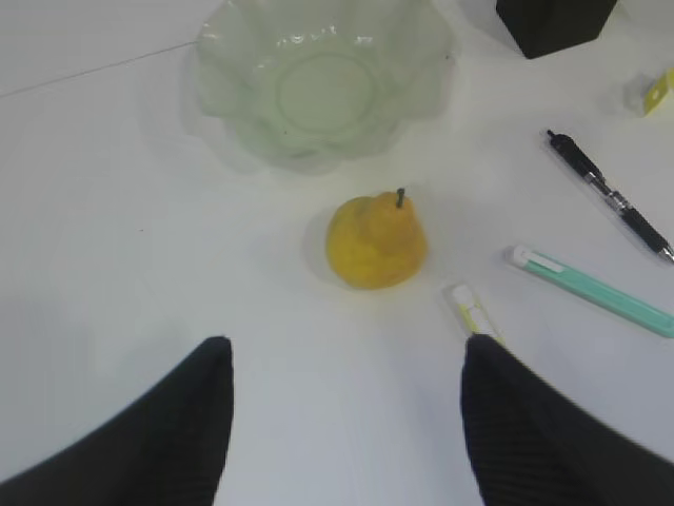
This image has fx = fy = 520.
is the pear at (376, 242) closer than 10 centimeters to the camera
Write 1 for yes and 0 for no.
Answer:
0
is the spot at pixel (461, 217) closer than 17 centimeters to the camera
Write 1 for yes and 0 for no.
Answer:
0
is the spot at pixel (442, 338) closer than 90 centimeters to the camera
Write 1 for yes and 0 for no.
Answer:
1
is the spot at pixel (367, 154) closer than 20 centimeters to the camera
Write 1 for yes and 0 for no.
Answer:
0
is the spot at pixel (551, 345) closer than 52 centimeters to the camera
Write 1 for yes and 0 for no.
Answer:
1
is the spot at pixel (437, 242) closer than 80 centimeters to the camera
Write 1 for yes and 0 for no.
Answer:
1
